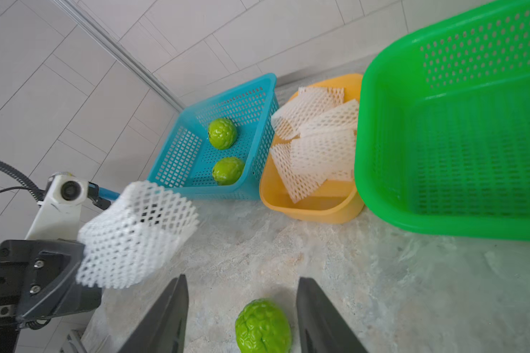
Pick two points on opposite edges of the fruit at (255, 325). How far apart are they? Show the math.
Actual span ≈ 7.2 cm
Edge pixels: (235, 325), (289, 325)
Span in pixels = 289 - 235 = 54 px
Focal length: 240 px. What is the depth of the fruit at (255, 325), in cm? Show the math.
Distance from the camera = focal length * actual span / span in pixels = 240 * 7.2 / 54 = 32.0 cm
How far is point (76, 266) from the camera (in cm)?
20.3
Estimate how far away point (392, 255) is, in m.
0.303
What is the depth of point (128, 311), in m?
0.574
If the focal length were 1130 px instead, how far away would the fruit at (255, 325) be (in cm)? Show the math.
Distance from the camera = focal length * actual span / span in pixels = 1130 * 7.2 / 54 = 150.7 cm
